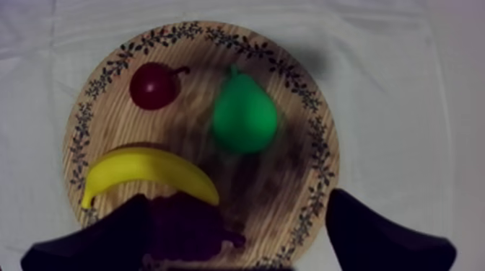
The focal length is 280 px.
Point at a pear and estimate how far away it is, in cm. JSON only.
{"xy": [245, 119], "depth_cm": 24.7}
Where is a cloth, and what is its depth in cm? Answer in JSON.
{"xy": [359, 42], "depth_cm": 32.1}
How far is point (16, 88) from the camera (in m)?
0.259
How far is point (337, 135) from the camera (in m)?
0.314
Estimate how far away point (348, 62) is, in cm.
31.8
